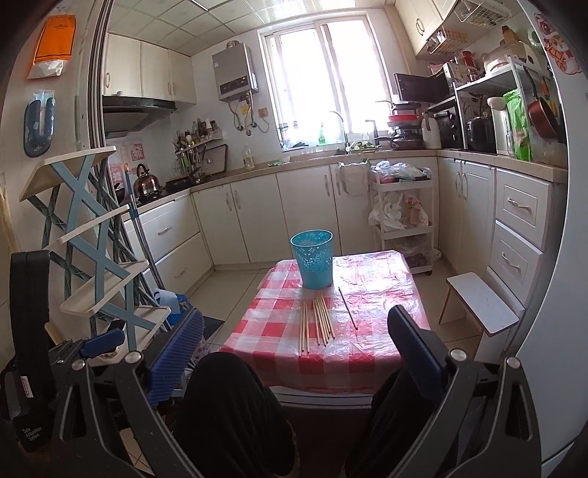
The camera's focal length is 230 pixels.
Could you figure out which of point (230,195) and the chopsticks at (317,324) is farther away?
point (230,195)
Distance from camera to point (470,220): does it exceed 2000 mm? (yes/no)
No
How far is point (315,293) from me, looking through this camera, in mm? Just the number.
696
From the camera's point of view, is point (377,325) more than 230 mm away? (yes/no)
Yes
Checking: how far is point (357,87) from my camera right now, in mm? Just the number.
1644
